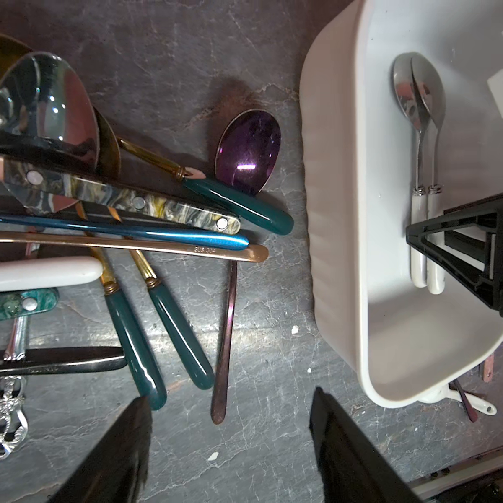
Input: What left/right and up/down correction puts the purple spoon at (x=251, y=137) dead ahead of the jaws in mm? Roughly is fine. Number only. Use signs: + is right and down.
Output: (10, -70)
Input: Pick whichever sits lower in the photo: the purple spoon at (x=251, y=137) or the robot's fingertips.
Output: the robot's fingertips
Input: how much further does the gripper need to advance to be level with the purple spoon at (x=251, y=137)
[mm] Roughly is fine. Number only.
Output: 100
